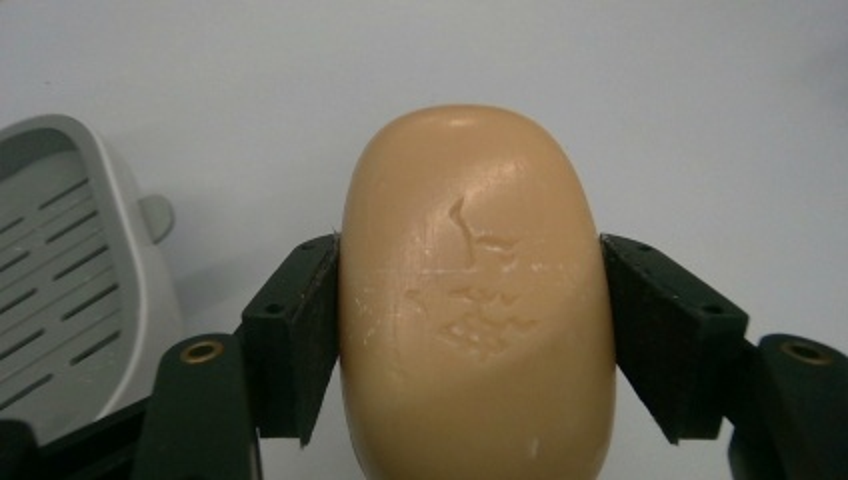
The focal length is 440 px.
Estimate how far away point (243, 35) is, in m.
0.269
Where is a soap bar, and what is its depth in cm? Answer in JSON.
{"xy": [475, 325], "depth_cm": 7.9}
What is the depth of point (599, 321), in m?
0.085
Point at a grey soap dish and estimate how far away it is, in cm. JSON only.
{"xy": [89, 315], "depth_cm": 14.0}
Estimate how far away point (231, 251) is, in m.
0.195
